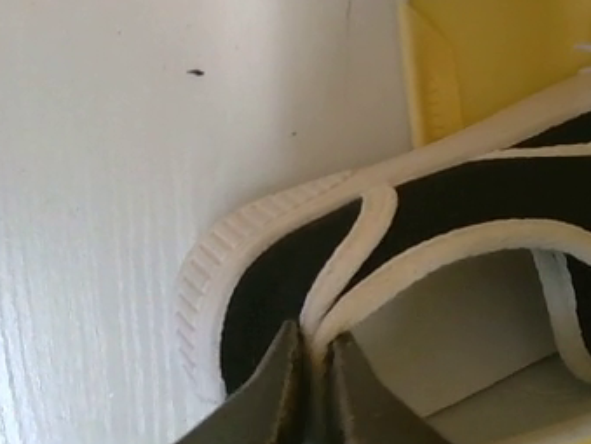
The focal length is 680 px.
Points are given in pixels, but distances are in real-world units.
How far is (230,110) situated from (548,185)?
0.099 m

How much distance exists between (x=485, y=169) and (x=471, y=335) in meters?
0.080

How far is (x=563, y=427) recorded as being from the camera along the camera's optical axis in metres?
0.185

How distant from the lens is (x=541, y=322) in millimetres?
234

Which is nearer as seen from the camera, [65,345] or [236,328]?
[236,328]

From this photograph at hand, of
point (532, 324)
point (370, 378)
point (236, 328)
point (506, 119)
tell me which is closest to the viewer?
point (370, 378)

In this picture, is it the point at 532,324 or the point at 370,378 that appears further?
the point at 532,324

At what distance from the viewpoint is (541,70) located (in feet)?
0.750

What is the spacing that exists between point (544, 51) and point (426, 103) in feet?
0.151

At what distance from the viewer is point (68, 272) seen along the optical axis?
212 millimetres

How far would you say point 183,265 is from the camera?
0.214 metres

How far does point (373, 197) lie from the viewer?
16.5 centimetres

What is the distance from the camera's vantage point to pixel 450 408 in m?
0.230

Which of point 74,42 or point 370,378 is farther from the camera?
point 74,42

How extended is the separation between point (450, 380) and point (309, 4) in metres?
0.133

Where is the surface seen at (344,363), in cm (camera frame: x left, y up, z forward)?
(-0.8, -2.4, 11.7)

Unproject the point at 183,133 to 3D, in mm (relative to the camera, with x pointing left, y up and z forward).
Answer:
(34, 28, 214)

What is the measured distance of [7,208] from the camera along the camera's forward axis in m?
0.208

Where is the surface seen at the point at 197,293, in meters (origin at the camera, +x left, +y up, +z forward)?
(0.027, -0.020, 0.194)

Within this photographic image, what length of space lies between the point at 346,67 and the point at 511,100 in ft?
0.189

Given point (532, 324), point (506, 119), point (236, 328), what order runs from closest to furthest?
point (236, 328), point (506, 119), point (532, 324)

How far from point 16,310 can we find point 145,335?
0.039m

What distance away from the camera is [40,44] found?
0.205 m
